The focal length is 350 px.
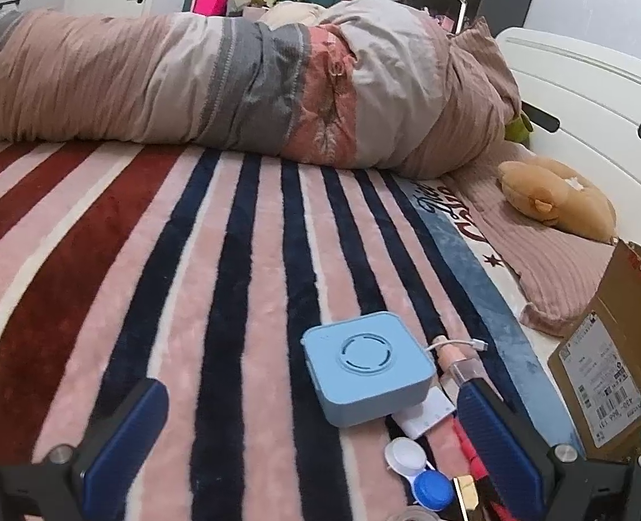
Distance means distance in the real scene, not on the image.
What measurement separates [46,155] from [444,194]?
30.03 inches

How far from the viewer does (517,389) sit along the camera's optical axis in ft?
0.963

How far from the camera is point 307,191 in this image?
1.722ft

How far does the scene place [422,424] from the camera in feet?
0.744

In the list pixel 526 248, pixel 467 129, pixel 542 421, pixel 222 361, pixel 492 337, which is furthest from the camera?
pixel 467 129

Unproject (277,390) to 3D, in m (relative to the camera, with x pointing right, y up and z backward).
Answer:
(-0.031, -0.094, -0.234)

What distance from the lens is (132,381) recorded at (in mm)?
201

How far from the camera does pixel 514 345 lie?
34.8 centimetres

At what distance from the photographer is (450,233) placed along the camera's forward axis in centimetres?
54.1

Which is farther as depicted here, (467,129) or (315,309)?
(467,129)

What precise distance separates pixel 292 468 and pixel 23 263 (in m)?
0.305

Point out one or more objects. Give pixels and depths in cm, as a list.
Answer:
- striped blanket (203, 294): 29.0 cm

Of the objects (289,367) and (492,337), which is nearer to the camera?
(289,367)

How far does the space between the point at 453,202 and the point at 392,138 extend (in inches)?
7.41

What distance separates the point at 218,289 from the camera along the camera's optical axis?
11.83 inches

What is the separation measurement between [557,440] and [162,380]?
36.2 centimetres

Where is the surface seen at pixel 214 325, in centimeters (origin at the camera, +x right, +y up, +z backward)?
(-8.6, -5.2, -26.5)

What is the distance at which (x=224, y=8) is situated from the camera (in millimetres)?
1964
